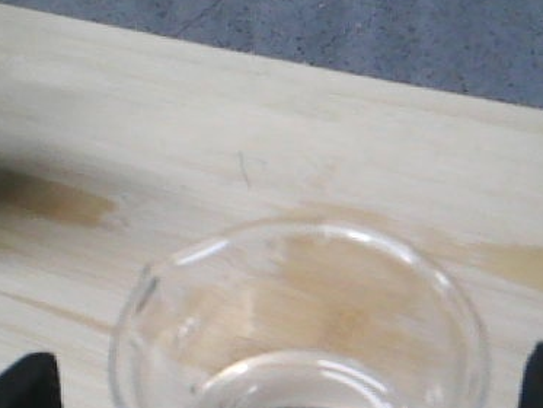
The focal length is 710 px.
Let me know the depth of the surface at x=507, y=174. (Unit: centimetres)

~22.2 cm

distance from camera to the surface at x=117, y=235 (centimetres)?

~20.4 cm

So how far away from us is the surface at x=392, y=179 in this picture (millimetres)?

~221 mm

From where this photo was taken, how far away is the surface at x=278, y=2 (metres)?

~0.380 m

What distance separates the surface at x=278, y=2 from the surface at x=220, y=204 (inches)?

~7.8 in

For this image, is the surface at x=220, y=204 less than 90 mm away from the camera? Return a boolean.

False

